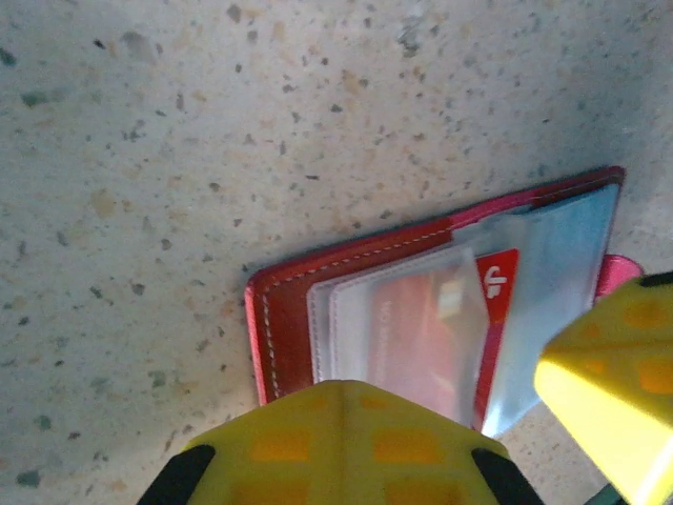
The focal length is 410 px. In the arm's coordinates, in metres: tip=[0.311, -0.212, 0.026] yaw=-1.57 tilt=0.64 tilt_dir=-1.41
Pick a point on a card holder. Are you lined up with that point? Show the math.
Card holder: pixel (276, 325)
Where the gripper would land if it went straight down: (317, 378)
Error right in the picture ≈ -0.010 m
Error up in the picture ≈ 0.018 m
Picture right, in the arm's axes = (cos(yaw), sin(yaw)) = (cos(-1.57), sin(-1.57)) = (0.001, -1.000)
Picture up, in the arm's axes = (-sin(yaw), cos(yaw)) = (1.000, 0.001)
Move = error right × picture right + error up × picture up = -0.010 × (0.001, -1.000) + 0.018 × (1.000, 0.001) = (0.018, 0.010) m
Target = tip + move = (0.311, -0.212) + (0.018, 0.010) = (0.329, -0.202) m
Length of the move = √(0.018² + 0.010²) = 0.021 m
Lined up (within 0.02 m)? 0.021 ≥ 0.02, so no
